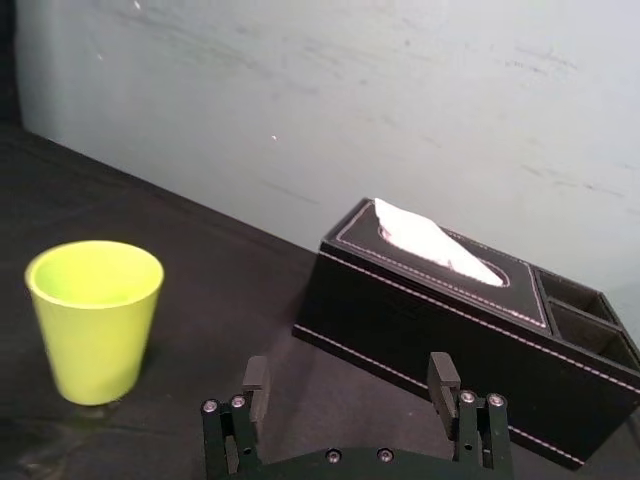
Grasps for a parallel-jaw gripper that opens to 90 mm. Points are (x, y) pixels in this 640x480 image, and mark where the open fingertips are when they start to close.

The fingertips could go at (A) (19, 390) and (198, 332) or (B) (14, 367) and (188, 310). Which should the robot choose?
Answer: B

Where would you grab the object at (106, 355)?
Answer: [[4, 319], [177, 309]]

